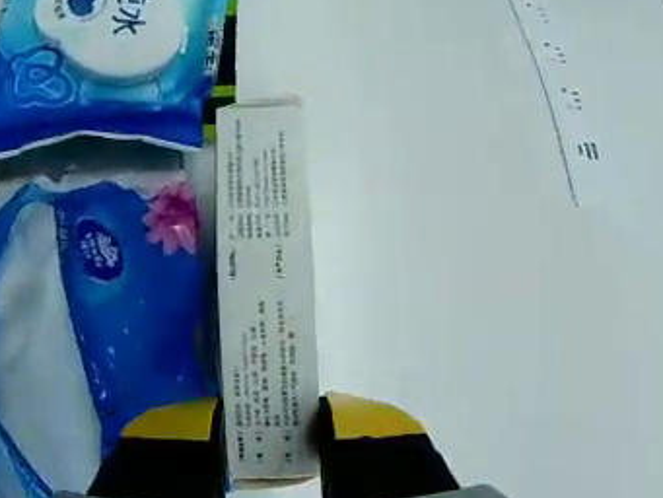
Question: Let's figure out how wide the box located at x=267, y=337 is. Give it in mm.
Answer: 29 mm

Question: What distance is the blue wipes pack located at x=107, y=35 from the camera at (mm)?
Answer: 154 mm

